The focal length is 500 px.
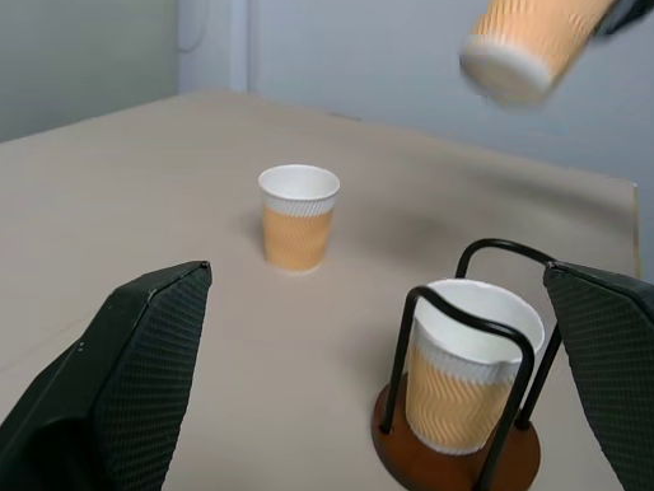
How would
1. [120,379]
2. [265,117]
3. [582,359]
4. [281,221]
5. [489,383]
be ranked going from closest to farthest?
1. [120,379]
2. [582,359]
3. [489,383]
4. [281,221]
5. [265,117]

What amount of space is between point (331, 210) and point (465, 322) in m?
0.228

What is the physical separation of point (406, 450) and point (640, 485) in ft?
0.795

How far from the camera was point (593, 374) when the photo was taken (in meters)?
0.086

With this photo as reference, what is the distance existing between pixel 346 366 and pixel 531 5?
26.0 cm

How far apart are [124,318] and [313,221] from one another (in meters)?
0.366

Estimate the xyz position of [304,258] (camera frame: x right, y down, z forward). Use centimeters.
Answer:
(-2.0, 1.2, 45.9)

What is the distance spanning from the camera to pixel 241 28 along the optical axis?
1.018m

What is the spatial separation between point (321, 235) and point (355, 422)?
0.577ft

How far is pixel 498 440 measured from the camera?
0.258 metres

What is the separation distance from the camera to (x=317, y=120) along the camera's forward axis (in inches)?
34.75

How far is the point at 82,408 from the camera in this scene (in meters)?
0.058

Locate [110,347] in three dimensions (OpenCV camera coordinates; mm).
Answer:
(-28, 13, 66)

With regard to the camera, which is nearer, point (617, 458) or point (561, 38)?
point (617, 458)

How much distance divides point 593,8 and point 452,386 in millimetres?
222

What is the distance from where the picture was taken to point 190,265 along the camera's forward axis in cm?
9.7

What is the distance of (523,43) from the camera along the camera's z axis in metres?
0.269

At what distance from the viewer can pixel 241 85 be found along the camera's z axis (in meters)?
1.071

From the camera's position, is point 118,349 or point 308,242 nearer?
point 118,349

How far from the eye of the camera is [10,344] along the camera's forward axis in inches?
14.60

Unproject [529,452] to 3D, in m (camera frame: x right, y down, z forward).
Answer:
(0.124, 0.126, 0.306)

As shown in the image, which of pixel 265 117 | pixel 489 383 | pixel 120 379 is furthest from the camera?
pixel 265 117

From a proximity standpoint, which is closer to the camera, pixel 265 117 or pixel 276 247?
pixel 276 247
